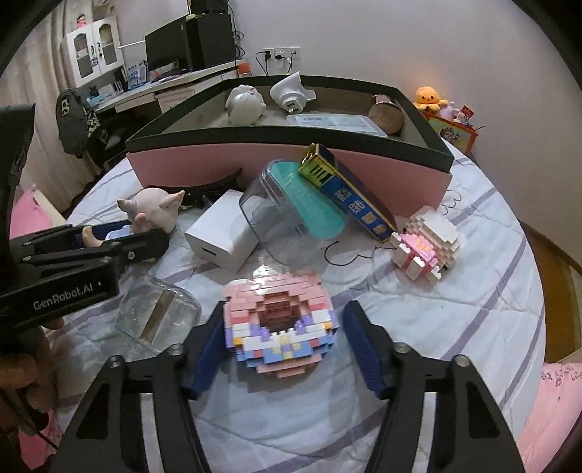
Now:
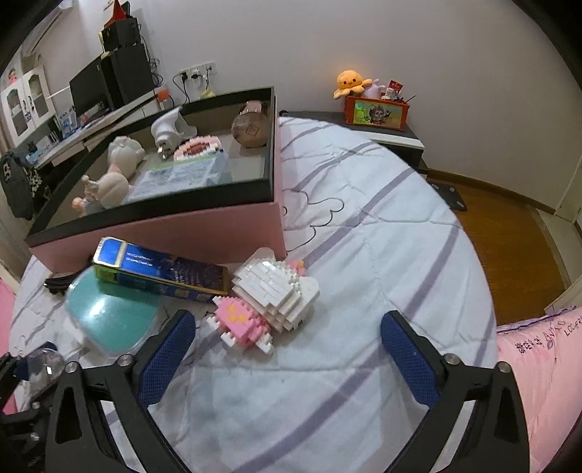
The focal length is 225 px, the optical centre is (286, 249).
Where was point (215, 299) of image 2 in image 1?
[394, 234]
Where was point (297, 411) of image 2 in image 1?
[452, 332]
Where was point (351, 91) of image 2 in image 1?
[427, 107]
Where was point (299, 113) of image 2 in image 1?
hidden
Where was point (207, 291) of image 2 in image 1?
[389, 224]
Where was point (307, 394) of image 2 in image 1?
[457, 320]
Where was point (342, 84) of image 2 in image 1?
[420, 98]
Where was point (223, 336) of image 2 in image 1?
[415, 259]
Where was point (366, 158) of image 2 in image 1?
[468, 170]
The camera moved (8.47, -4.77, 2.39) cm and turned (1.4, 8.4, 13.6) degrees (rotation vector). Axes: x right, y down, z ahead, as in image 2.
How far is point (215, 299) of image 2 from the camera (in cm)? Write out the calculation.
In image 1: (394, 234)
Lens distortion: too large to triangulate
Estimated depth ≈ 11.8 cm
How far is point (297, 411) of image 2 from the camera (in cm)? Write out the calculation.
In image 1: (452, 332)
Lens distortion: too large to triangulate
Estimated depth ≈ 8.6 cm
